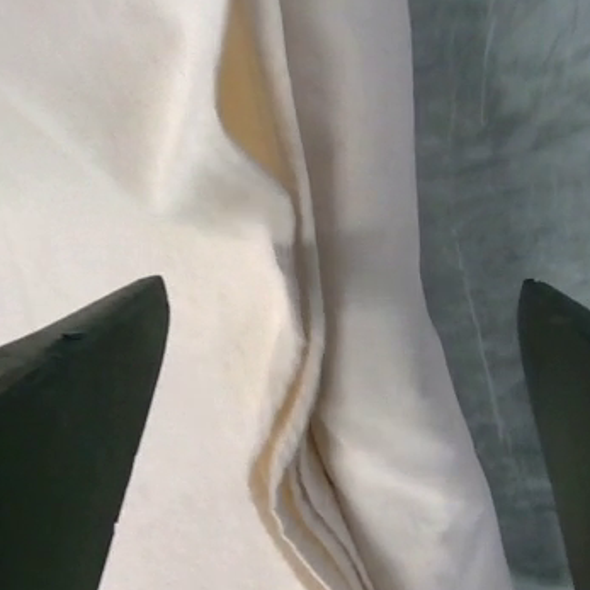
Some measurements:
[request] tool tip to the fabric located at column 109, row 48, distance please
A) 78 mm
B) 196 mm
C) 49 mm
D) 123 mm
[reply] A
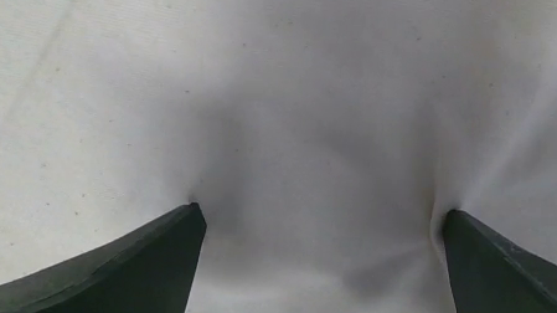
[request] tool tip to the fabric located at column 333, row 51, distance please
A) 232 mm
B) 84 mm
C) 140 mm
D) 51 mm
[reply] D
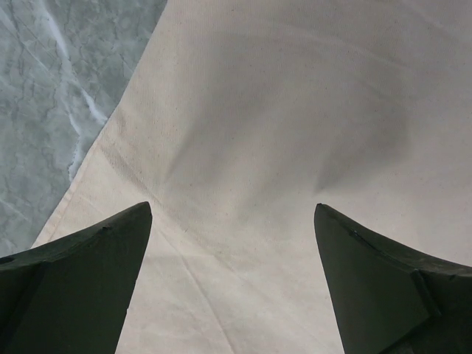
[request] tool tip to the large beige wrapping cloth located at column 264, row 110, distance please
A) 55 mm
B) 108 mm
C) 28 mm
[reply] A
